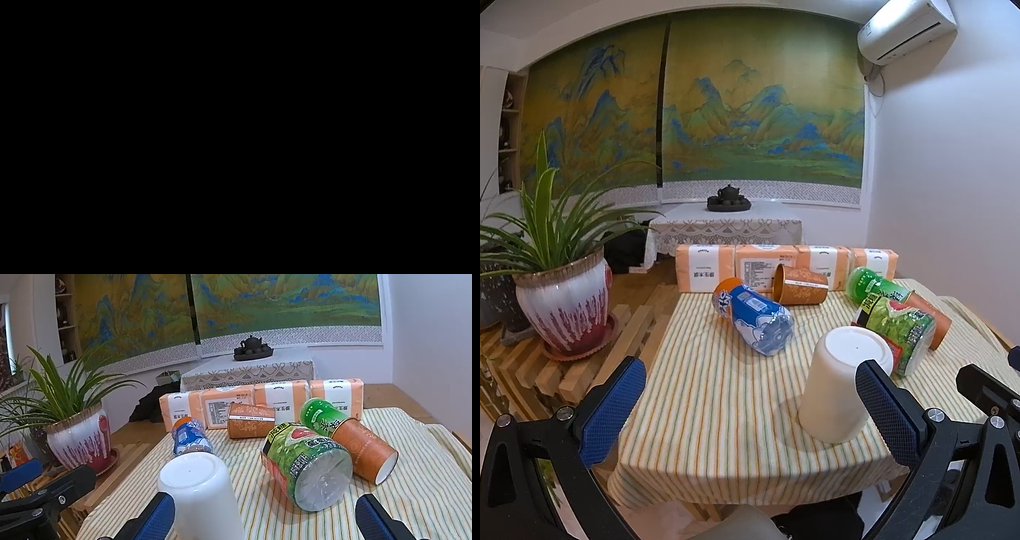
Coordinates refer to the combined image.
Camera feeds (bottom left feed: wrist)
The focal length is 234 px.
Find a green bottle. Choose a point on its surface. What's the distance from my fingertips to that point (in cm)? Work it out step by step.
Where the fingertips would meet: at (266, 493), depth ≈ 12.9 cm
Green bottle: at (308, 469), depth ≈ 22.8 cm
Forward = object depth - fingertip depth = 22.8 - 12.9 = 9.9 cm
Right of the fingertips ≈ 4.3 cm
Down from the fingertips ≈ 0.4 cm
Distance = √(forward² + right² + down²) = √(9.9² + 4.3² + 0.4²) = 10.8 cm
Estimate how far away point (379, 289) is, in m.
1.413
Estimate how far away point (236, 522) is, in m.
0.219
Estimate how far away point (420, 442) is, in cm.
35.7
